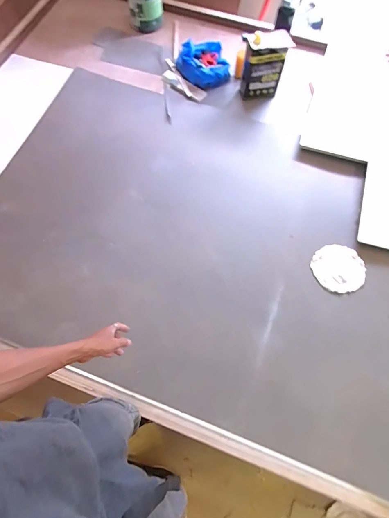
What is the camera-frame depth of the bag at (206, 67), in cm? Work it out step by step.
Edge pixels: (175, 65), (230, 65)
Physical size parallel to the image plane ≈ 26.5 cm
Size in pixels = 230 - 175 = 55 px
Focal length ≈ 300 px
Distance = focal length × physical size / size in pixels = 300 × 26.5 / 55 = 144.5 cm
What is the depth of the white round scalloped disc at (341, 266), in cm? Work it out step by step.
Edge pixels: (310, 269), (366, 269)
Physical size parallel to the image plane ≈ 20.2 cm
Size in pixels = 366 - 310 = 56 px
Distance = focal length × physical size / size in pixels = 300 × 20.2 / 56 = 108.2 cm
